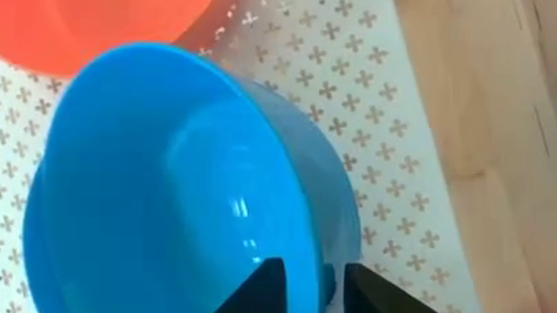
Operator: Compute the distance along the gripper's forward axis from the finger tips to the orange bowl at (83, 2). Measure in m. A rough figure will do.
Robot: Looks like 0.12m.
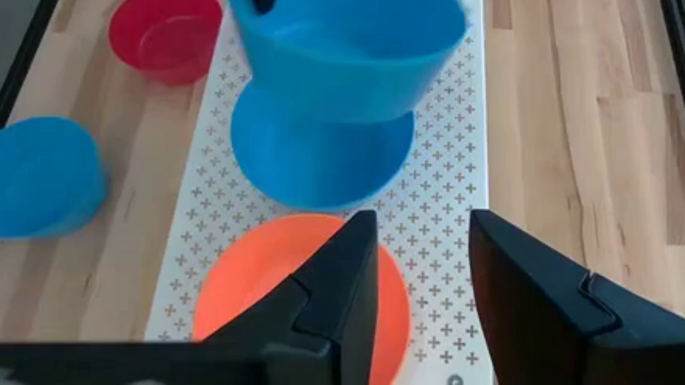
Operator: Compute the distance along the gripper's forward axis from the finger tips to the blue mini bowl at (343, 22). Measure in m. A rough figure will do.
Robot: Looks like 0.22m.
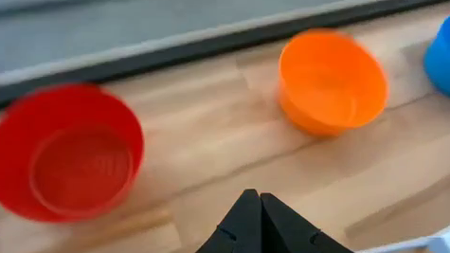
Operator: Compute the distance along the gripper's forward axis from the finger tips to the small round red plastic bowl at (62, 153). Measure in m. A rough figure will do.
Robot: Looks like 0.17m.
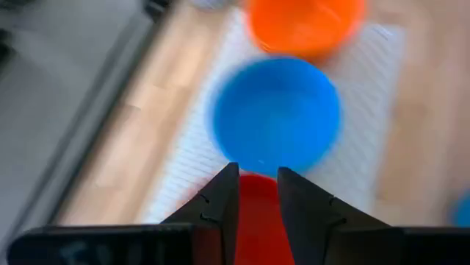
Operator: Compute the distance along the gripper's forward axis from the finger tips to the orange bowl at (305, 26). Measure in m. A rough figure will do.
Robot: Looks like 0.23m.
